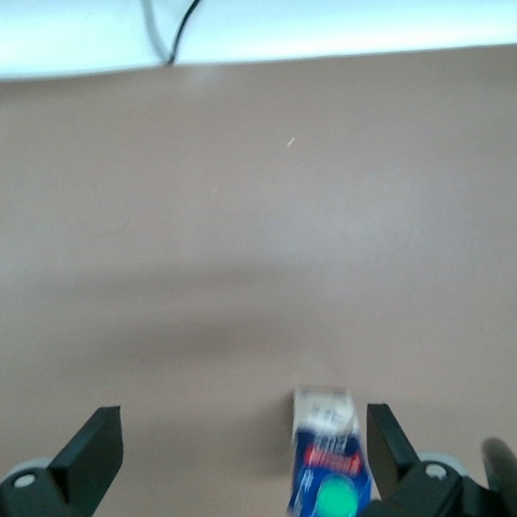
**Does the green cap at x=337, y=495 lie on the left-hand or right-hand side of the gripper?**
right

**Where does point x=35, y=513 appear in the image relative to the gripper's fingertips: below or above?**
below

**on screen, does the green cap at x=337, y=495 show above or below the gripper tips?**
below

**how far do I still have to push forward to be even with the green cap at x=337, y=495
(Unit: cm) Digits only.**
20.1

